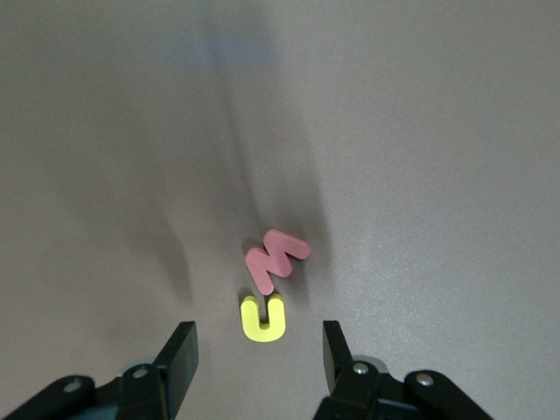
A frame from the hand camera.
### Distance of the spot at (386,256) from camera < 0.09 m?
No.

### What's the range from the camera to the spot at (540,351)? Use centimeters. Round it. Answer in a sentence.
From the lens, the spot at (540,351) is about 19 cm away.

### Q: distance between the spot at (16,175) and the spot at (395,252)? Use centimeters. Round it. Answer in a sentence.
The Euclidean distance from the spot at (16,175) to the spot at (395,252) measures 21 cm.

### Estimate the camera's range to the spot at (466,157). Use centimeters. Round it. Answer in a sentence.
In this image, the depth of the spot at (466,157) is roughly 18 cm.

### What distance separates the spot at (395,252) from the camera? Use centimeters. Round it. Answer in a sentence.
The spot at (395,252) sits 19 cm from the camera.

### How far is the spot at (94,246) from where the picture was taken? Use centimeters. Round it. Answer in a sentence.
From the viewpoint of this photo, the spot at (94,246) is 19 cm away.

